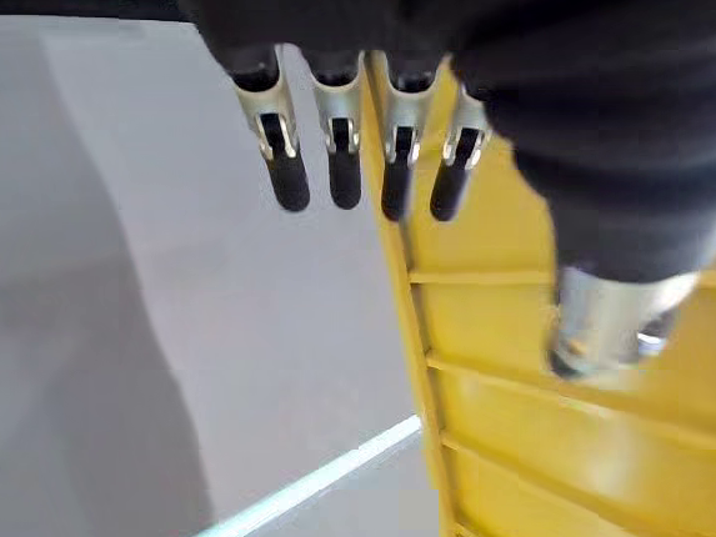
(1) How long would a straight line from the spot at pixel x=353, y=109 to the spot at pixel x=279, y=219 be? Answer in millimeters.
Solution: 592
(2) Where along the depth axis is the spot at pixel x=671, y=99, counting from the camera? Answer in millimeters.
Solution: 65
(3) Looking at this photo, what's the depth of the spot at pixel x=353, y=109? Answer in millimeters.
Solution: 133
